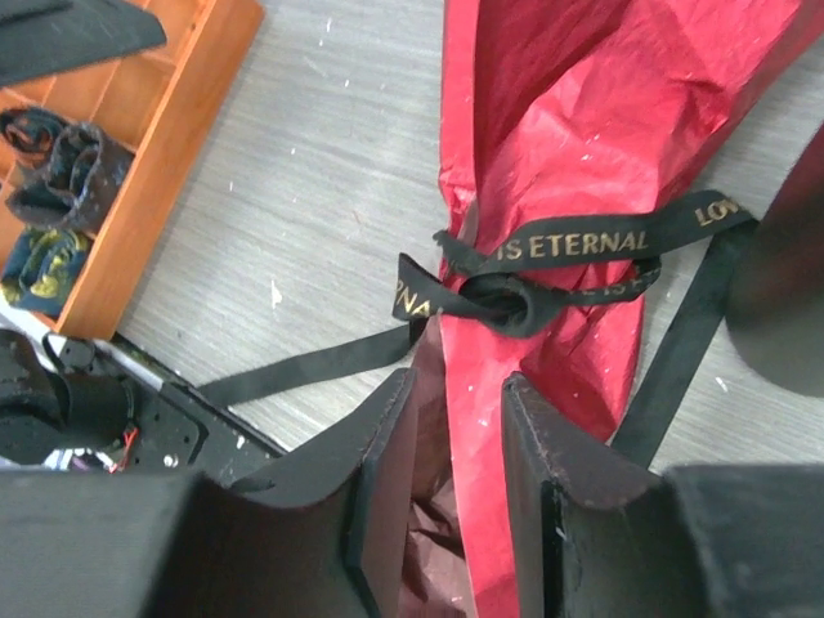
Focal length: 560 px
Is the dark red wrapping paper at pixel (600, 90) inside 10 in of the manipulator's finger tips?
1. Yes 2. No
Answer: 1
